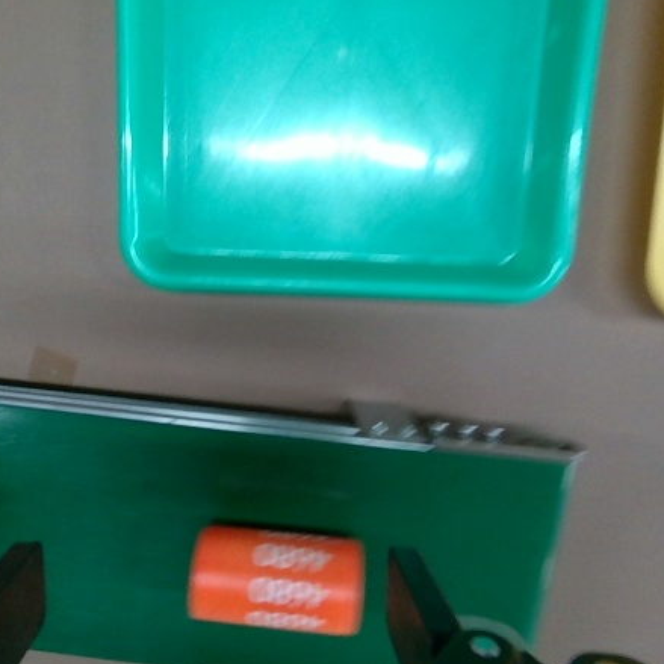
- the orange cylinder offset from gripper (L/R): right by 2 centimeters
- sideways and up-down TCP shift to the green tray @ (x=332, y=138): right by 5 centimeters and up by 16 centimeters
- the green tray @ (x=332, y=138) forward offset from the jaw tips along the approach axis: 19 centimeters
